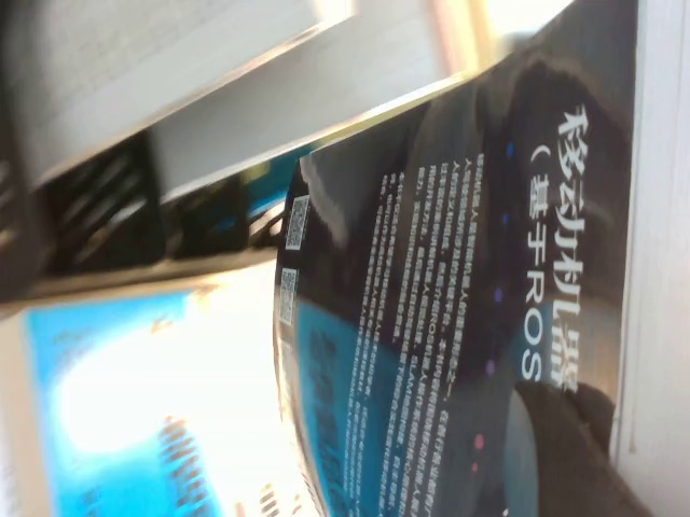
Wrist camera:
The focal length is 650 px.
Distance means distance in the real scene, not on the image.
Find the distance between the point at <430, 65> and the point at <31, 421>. 24.9 cm
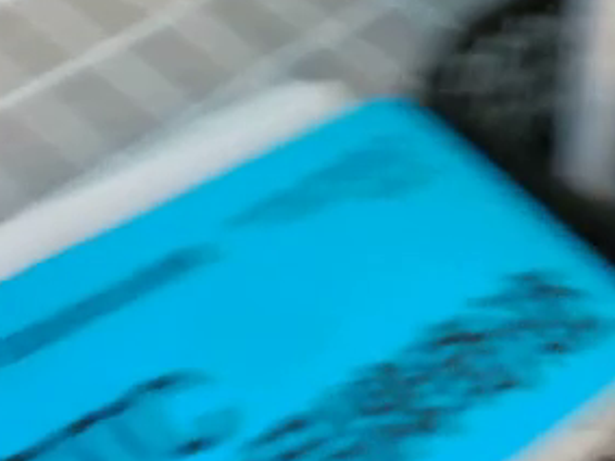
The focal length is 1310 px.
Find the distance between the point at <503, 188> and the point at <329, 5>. 20.3 cm
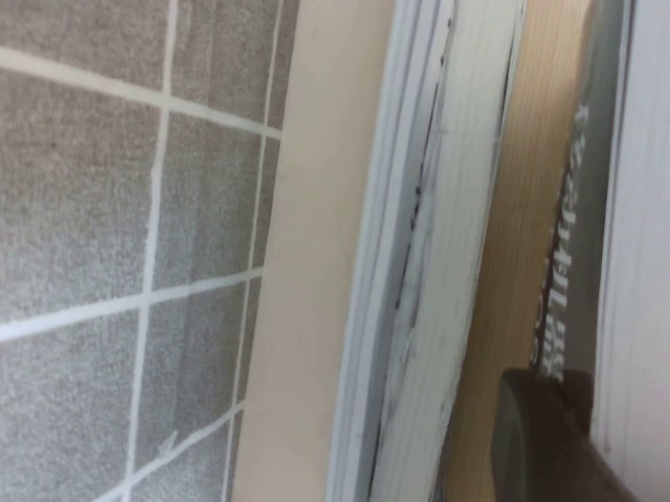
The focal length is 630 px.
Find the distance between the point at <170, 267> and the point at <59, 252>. 3.3 cm
